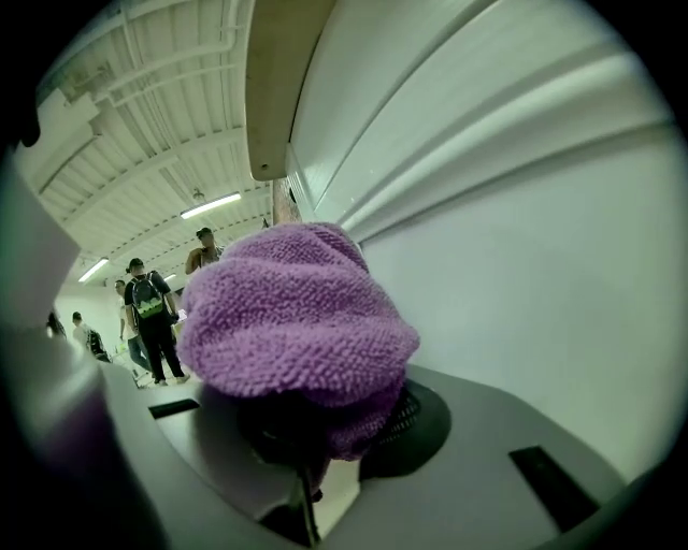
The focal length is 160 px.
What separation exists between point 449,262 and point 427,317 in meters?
0.04

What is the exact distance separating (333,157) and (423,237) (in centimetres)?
8.2

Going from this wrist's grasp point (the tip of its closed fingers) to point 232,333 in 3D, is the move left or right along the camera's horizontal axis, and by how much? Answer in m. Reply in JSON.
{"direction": "left", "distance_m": 0.032}

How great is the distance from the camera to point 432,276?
7.3 centimetres

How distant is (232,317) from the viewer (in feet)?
0.15

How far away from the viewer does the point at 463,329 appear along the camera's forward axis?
6.5 centimetres

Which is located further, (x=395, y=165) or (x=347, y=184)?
(x=347, y=184)

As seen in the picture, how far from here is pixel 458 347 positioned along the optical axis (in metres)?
0.07

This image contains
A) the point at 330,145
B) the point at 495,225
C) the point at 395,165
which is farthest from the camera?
the point at 330,145

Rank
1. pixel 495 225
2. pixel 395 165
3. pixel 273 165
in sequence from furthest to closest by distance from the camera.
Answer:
pixel 273 165, pixel 395 165, pixel 495 225

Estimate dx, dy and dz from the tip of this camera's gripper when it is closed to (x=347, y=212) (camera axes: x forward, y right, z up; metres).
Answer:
(0.001, 0.007, 0.097)

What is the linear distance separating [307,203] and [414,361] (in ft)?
0.58

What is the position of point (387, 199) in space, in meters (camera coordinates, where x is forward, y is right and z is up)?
(0.074, 0.020, 0.038)

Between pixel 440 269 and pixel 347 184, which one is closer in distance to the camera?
pixel 440 269

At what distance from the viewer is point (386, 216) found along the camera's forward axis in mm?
81

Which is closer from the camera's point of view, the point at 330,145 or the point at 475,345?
the point at 475,345

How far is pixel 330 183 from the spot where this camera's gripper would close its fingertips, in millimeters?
124

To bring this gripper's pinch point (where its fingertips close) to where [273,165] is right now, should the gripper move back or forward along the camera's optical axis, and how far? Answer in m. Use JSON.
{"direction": "forward", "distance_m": 0.073}

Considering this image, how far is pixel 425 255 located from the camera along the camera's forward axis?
0.239 ft

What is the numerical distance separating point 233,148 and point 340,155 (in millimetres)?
3087

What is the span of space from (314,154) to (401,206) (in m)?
0.10

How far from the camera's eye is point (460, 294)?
0.205ft

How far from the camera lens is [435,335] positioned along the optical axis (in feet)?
0.27

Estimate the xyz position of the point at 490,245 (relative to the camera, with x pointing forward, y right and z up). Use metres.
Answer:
(0.045, 0.050, 0.011)

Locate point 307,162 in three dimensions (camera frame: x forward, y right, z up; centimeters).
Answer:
(13.2, -3.7, 10.7)

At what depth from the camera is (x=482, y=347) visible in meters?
0.06

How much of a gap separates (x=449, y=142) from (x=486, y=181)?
0.058ft
